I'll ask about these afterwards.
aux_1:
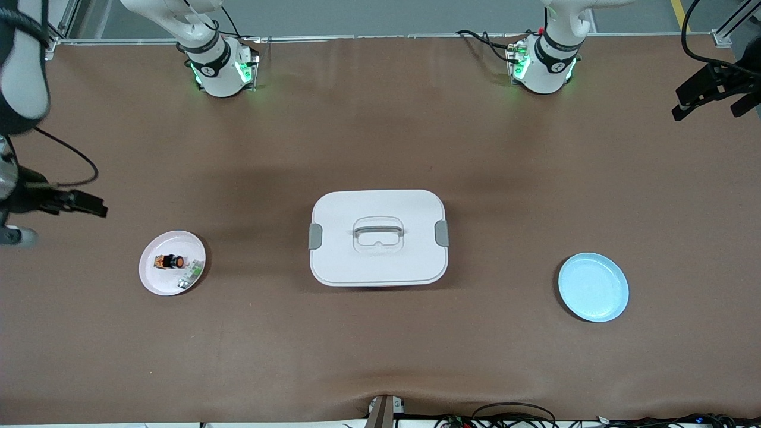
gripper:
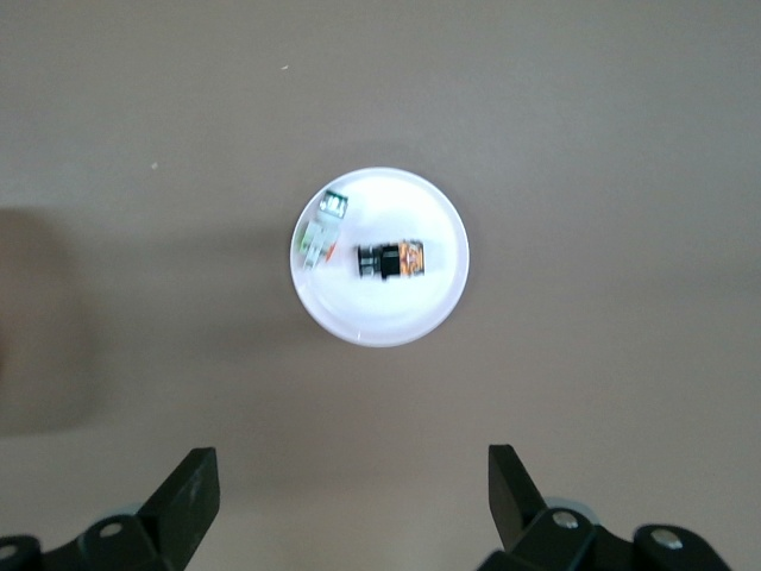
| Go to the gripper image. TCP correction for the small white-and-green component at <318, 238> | left by 0.050 m and up by 0.074 m |
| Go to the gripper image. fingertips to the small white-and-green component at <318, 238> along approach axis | 0.303 m |
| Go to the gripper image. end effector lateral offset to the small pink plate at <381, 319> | right by 0.012 m |
